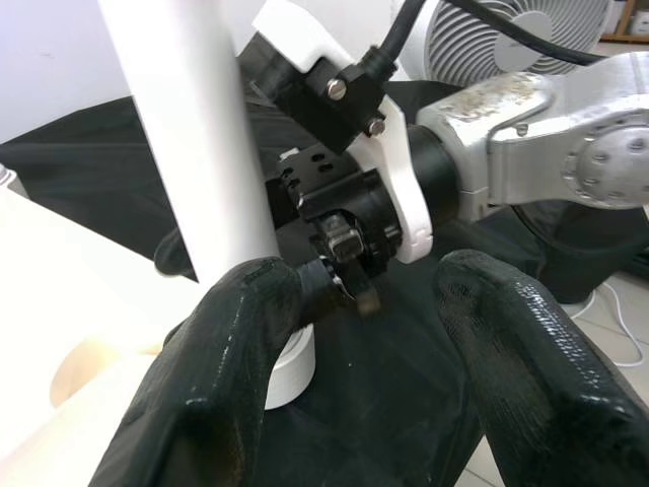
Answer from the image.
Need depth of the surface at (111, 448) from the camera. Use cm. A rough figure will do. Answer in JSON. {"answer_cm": 6}
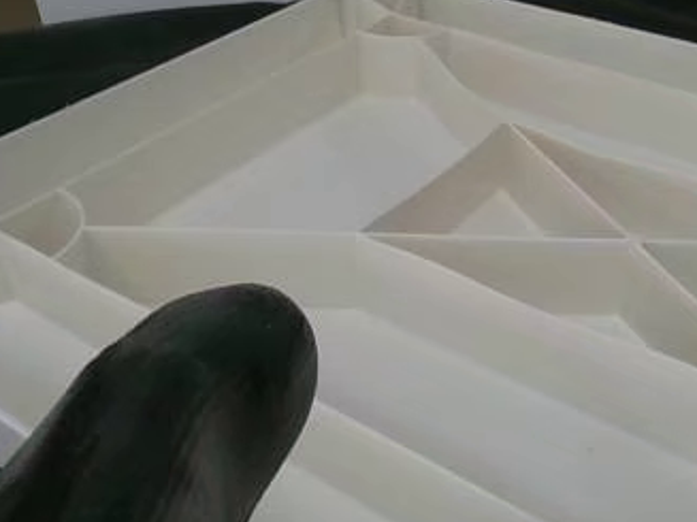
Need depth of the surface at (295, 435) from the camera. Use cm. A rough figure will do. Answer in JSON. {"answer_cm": 10}
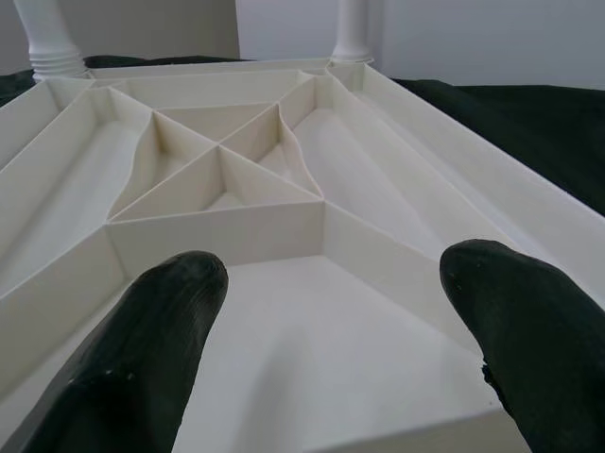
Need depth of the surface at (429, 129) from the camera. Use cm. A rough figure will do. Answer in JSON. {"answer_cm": 28}
